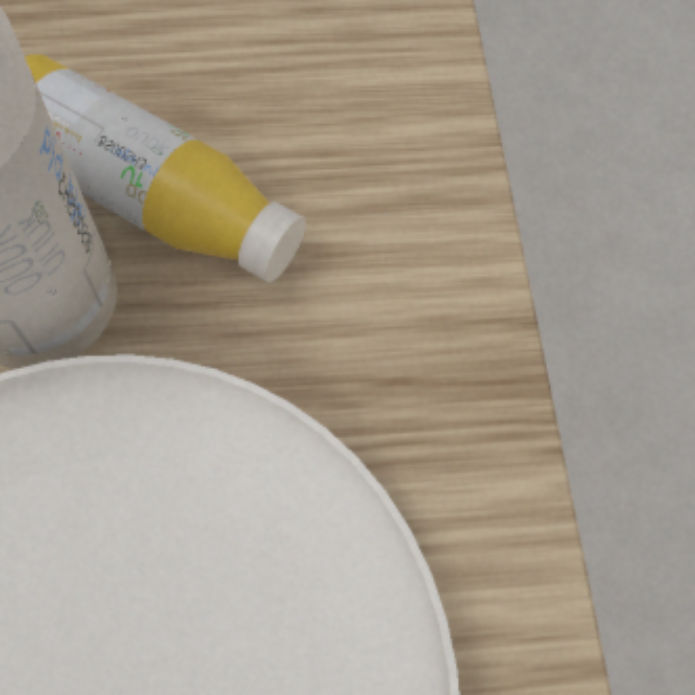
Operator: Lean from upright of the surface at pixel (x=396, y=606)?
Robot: 55°
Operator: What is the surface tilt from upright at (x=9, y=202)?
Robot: 0°
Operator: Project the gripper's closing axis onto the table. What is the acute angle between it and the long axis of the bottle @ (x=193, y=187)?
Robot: 32°
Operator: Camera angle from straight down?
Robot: 23°
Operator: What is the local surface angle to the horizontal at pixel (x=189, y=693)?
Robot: 0°
